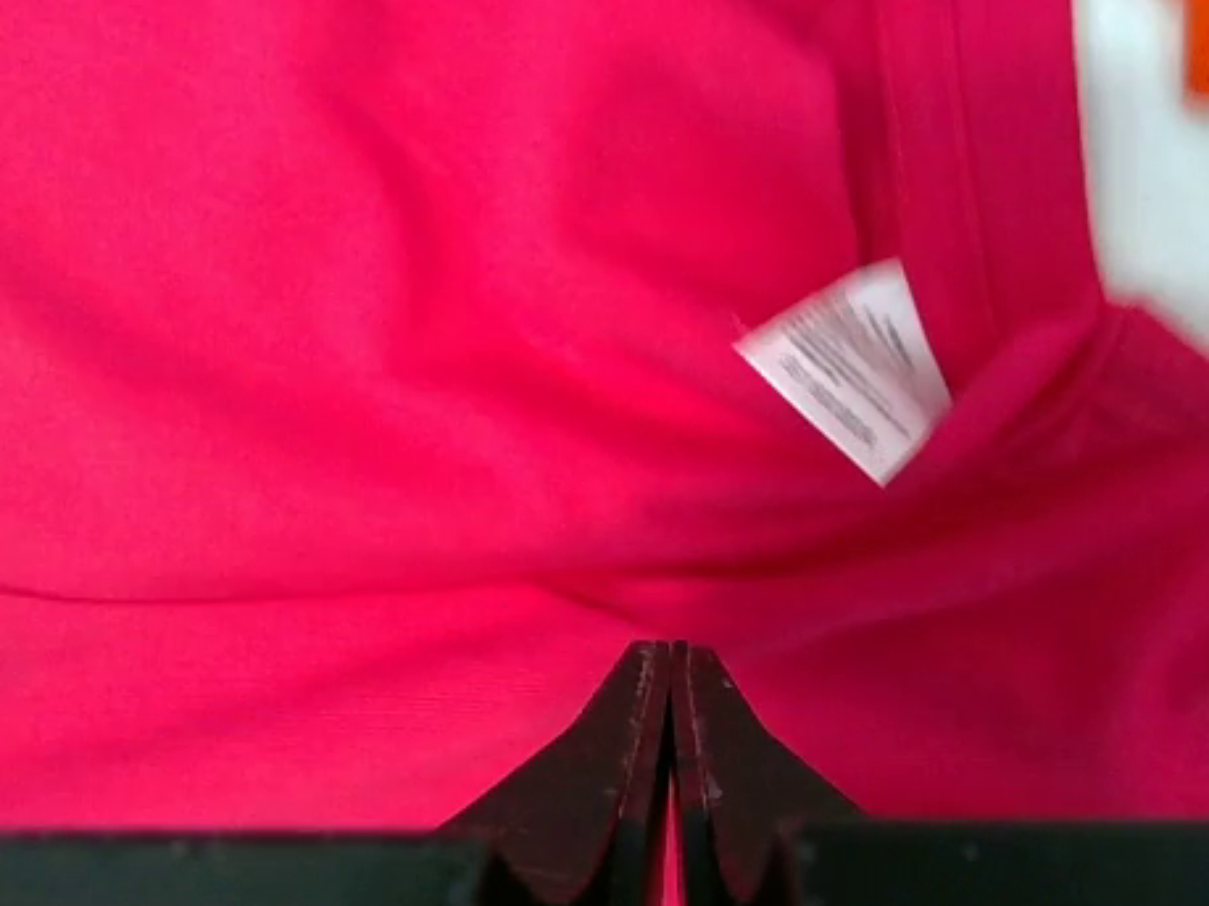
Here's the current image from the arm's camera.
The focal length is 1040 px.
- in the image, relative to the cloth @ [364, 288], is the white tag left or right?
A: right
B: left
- A
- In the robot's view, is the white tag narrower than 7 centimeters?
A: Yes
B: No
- A
